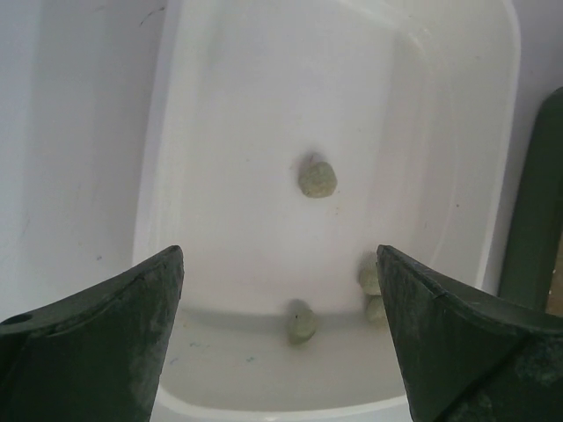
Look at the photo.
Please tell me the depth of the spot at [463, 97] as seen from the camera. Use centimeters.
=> 32
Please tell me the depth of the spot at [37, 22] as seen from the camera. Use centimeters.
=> 23
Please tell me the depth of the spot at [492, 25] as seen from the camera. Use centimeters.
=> 28
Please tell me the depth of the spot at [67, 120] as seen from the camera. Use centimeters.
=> 24
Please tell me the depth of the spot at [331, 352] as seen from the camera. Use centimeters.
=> 32
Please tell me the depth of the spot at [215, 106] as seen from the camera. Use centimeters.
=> 28
